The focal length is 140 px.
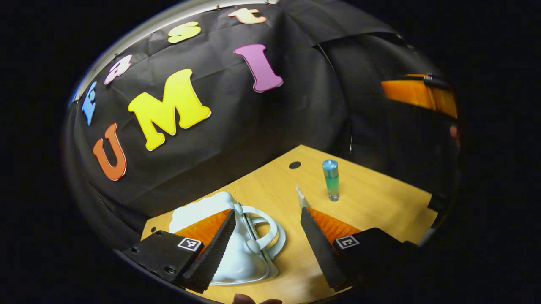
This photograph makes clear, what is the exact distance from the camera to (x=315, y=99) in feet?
2.00

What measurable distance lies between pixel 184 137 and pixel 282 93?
1.640 ft

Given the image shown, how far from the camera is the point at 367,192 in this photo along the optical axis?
0.976 feet

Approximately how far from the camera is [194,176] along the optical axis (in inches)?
21.08

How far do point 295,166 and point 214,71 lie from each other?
594 mm

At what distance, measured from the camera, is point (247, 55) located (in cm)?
45.6

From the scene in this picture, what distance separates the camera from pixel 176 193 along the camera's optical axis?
51.8cm

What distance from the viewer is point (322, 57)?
0.51 m

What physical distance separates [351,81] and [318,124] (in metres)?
0.34

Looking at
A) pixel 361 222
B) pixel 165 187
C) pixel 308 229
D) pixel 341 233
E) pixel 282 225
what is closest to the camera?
pixel 341 233

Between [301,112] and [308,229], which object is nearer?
[308,229]

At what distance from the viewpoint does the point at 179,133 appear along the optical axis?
18.30 inches

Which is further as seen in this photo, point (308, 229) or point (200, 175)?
point (200, 175)

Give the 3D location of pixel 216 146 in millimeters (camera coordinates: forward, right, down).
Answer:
(539, -228, -35)

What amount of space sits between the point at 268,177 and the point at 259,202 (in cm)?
14.2

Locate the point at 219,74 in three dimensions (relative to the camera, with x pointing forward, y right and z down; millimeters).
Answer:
(457, -217, -393)

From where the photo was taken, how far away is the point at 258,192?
483 mm

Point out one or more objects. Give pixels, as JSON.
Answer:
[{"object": "suitcase", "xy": [236, 249]}, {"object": "wooden table", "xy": [380, 203]}, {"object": "skin care bottle", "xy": [331, 179]}]
